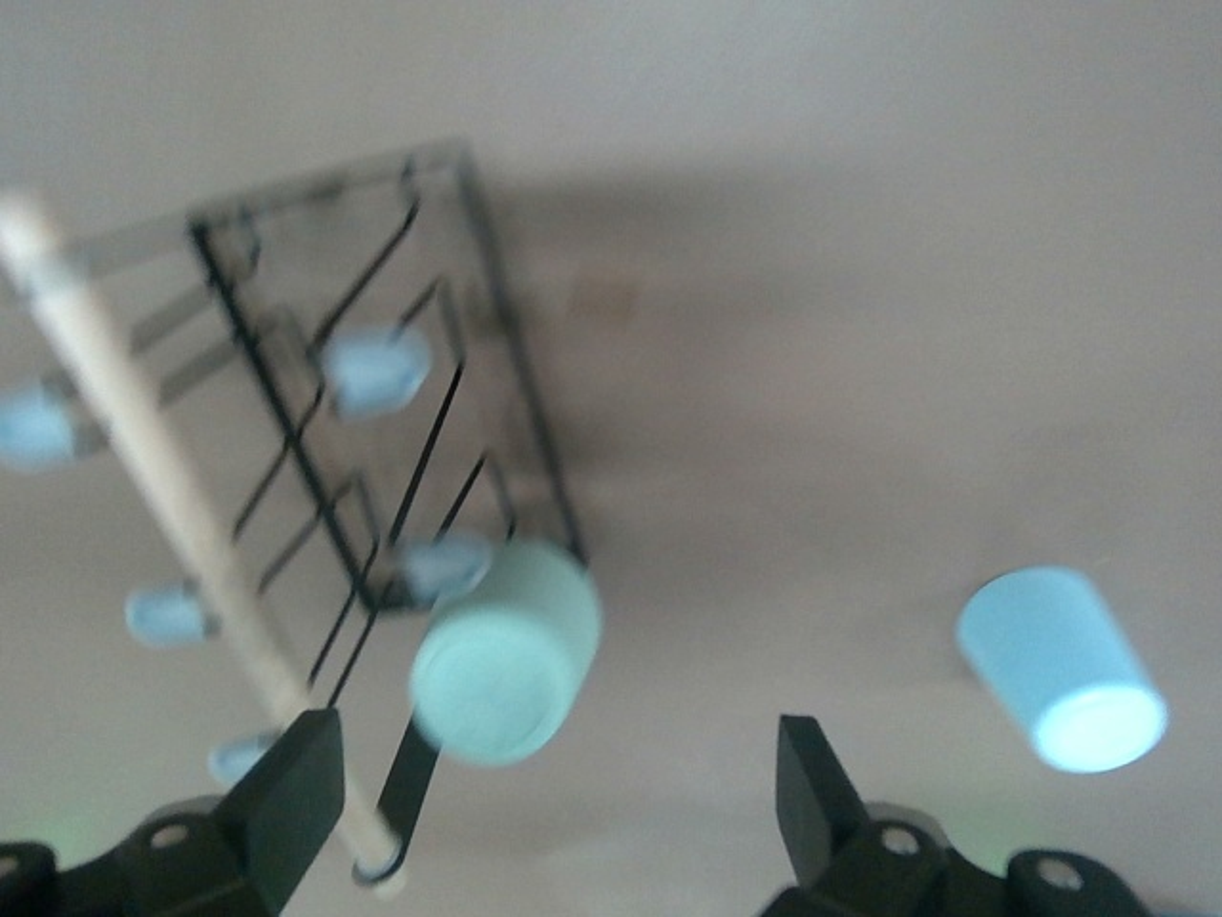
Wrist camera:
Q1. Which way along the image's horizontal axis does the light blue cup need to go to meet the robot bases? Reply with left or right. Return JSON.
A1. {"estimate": "left"}

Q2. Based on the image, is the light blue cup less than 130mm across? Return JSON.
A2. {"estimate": true}

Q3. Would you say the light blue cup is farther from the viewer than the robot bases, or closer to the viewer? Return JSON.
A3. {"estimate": "farther"}

